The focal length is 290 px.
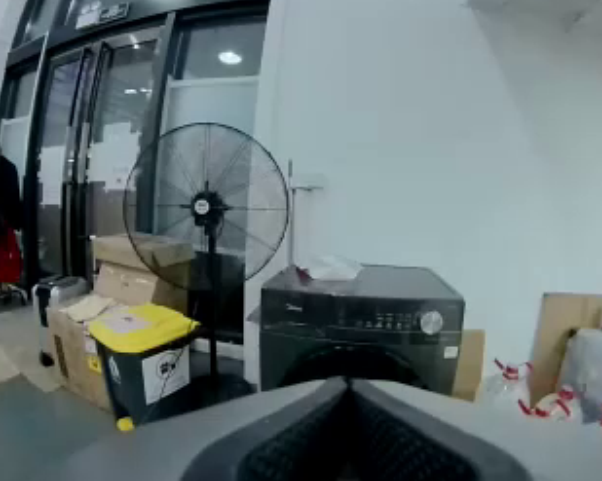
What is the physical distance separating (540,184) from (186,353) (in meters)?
2.020

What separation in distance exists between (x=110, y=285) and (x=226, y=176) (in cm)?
100.8

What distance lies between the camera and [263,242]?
5.359ft

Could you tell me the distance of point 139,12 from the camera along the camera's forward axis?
199.0cm

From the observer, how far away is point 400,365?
0.774m

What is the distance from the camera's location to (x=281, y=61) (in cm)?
154.8

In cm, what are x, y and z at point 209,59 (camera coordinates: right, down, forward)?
(-74.2, -139.1, 205.5)

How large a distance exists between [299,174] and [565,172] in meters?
1.544

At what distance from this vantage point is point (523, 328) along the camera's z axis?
1374 millimetres

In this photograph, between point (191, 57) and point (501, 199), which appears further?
point (191, 57)

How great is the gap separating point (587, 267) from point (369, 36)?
1.895 meters

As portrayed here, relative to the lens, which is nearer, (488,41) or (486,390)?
(486,390)

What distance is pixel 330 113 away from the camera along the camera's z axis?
4.971 ft

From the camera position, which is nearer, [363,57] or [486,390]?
[486,390]

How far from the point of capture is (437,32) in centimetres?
134.3

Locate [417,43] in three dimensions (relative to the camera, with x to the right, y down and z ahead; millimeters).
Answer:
(626, -1116, 1375)

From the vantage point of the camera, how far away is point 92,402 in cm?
133.1

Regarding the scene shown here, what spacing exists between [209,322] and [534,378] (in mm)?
1960

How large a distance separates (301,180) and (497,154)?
1091 mm

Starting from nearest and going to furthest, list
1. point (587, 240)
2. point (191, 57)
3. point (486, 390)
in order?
point (486, 390) < point (587, 240) < point (191, 57)

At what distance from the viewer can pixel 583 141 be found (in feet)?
3.950

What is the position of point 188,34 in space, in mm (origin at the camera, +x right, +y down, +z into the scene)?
(-969, -1667, 2076)

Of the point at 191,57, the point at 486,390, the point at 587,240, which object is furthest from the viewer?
the point at 191,57
